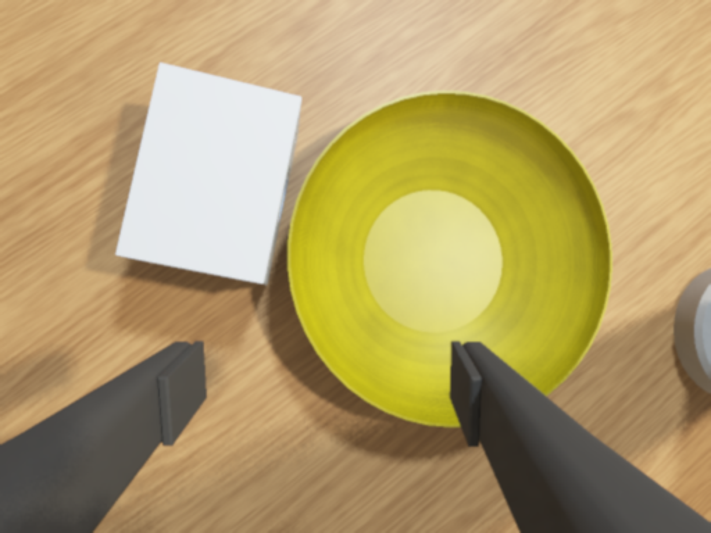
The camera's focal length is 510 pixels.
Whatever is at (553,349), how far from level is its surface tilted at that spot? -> 50 deg
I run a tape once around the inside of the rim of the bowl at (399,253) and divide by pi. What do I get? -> 173 mm
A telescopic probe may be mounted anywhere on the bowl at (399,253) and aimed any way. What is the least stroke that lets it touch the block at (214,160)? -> 6 mm
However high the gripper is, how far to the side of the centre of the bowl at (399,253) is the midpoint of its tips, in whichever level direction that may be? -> 88 mm
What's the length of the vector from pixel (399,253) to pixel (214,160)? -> 121 mm
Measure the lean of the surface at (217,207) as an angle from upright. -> 90 deg
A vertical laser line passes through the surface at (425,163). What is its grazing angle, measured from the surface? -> 59 deg
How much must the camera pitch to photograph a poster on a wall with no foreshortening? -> 81 deg
